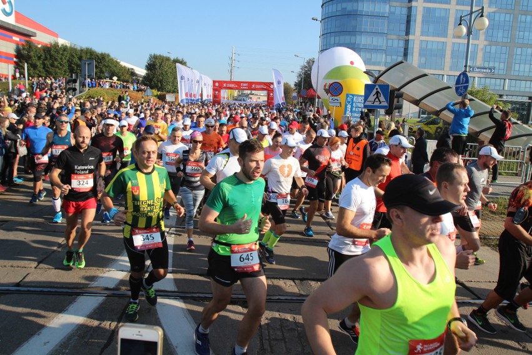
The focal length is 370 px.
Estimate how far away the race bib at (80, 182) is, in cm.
536.7
